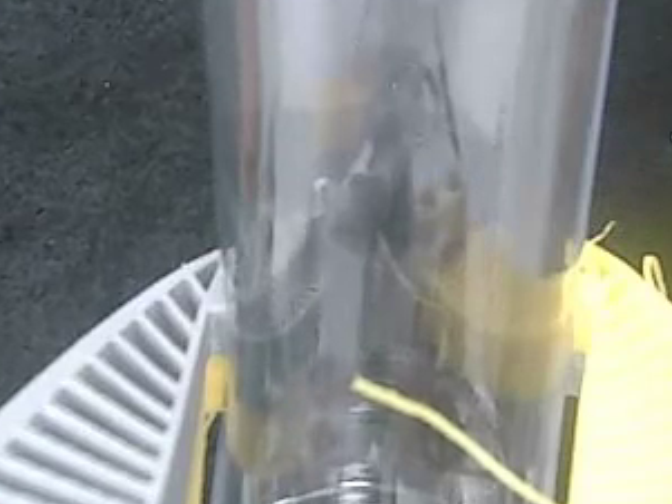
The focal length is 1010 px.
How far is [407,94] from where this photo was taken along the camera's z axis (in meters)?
0.102

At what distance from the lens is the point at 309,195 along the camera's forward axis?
0.109 meters

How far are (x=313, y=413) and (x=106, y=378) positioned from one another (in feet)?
0.076

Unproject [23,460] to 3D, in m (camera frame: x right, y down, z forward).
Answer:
(-0.029, 0.019, 0.100)

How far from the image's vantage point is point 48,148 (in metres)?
0.183

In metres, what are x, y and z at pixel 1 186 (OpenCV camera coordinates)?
(-0.060, -0.012, 0.184)

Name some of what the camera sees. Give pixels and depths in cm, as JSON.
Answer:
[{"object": "bottle", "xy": [414, 16], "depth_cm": 9.9}]

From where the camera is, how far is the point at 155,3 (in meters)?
0.181

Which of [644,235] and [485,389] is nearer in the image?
[485,389]

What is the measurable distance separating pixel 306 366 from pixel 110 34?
0.301 feet

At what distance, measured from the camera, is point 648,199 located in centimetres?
18.1

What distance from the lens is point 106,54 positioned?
18.2 centimetres

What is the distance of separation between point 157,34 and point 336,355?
90 mm

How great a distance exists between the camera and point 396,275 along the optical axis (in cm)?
11.0

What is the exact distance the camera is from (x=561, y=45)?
104 mm

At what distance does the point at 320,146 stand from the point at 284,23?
0.013 m
